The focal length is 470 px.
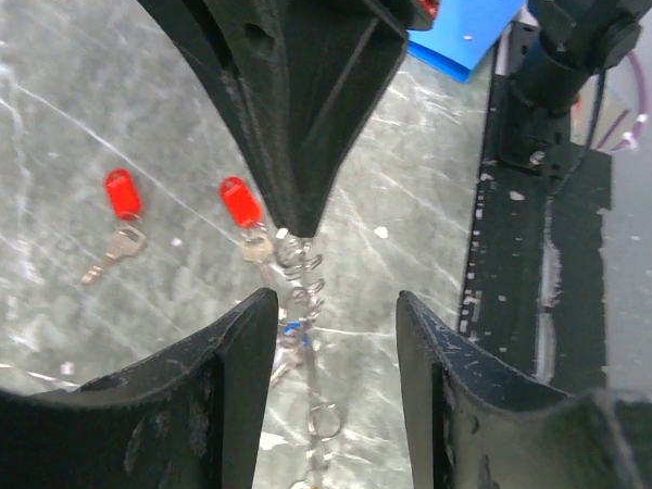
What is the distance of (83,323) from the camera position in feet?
1.10

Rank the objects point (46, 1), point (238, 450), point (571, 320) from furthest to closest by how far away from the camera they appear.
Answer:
point (46, 1)
point (571, 320)
point (238, 450)

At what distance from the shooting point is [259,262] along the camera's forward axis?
1.192 feet

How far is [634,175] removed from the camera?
0.43 metres

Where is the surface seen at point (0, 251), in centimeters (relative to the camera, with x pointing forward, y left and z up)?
(35.3, 23.6, -0.5)

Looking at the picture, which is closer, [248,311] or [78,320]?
[248,311]

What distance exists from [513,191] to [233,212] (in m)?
0.24

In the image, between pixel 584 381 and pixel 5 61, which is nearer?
pixel 584 381

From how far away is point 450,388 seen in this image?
0.07 m

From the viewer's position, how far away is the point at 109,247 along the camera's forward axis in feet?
1.18

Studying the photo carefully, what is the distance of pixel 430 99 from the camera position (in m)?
0.45

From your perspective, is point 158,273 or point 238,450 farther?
point 158,273

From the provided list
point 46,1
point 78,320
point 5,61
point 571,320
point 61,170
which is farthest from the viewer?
point 46,1

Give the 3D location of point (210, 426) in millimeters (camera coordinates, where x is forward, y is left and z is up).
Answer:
(87, 21, -33)

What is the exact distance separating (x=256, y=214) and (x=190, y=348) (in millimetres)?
283

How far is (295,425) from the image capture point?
12.38 inches

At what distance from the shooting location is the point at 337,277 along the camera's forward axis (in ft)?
1.19

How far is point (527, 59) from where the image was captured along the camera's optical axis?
0.43 meters

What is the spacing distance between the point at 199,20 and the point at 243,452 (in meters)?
0.11

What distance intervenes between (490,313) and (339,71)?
26.9cm

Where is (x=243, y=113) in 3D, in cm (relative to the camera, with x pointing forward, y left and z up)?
(14.2, 2.4, 3.9)

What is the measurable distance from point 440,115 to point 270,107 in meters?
0.35

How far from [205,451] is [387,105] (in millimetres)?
406
